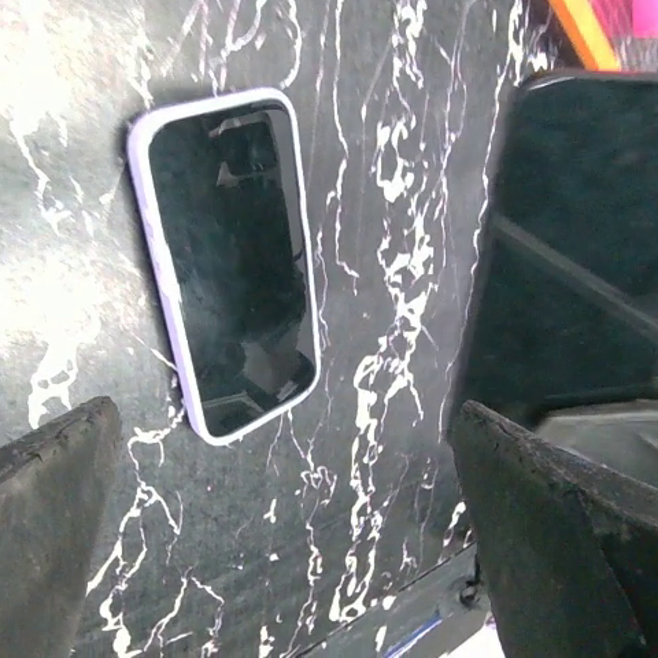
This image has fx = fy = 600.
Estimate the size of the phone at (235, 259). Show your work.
Physical span ~ 15.1 cm
Edges: (204, 99), (268, 420)
Span in the image = sqrt((268 - 204)**2 + (420 - 99)**2) = 327 px
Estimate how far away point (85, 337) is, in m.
0.23
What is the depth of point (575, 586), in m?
0.08
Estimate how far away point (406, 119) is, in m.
0.32
